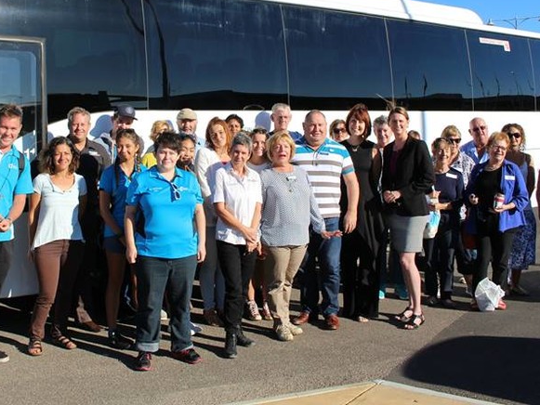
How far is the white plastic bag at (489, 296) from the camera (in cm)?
730.5
